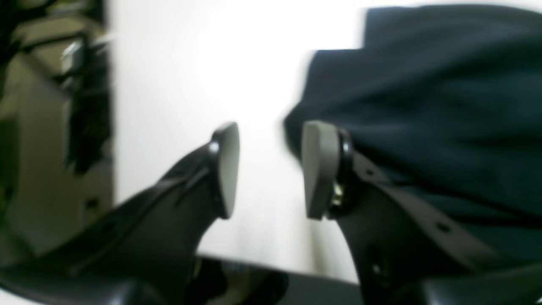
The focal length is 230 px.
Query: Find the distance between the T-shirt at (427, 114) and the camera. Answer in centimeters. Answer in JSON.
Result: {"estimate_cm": 14.9}
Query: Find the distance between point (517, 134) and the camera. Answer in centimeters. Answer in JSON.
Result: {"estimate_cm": 13.1}
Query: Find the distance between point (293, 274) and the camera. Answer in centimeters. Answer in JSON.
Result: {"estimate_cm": 17.7}
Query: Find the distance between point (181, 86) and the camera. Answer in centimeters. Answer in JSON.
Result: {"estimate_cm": 22.4}
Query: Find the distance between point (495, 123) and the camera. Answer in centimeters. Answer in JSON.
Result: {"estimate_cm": 13.5}
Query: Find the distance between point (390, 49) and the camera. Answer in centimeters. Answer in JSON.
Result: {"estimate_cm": 15.7}
